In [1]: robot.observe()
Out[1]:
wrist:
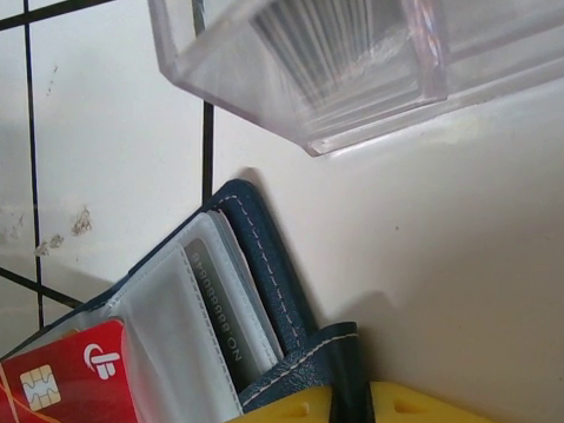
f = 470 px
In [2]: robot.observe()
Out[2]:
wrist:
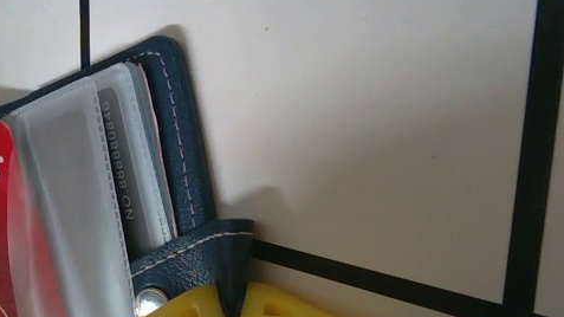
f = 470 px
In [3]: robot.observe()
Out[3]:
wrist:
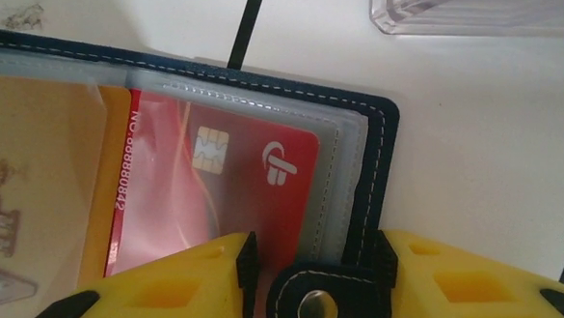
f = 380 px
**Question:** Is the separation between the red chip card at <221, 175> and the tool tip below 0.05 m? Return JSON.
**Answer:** {"value": true}

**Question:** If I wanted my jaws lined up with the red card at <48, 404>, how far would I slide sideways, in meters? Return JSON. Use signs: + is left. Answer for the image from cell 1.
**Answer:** {"left_m": 0.084}

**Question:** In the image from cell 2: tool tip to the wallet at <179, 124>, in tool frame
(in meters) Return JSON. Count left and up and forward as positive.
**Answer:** {"left_m": 0.011, "up_m": 0.032, "forward_m": 0.022}

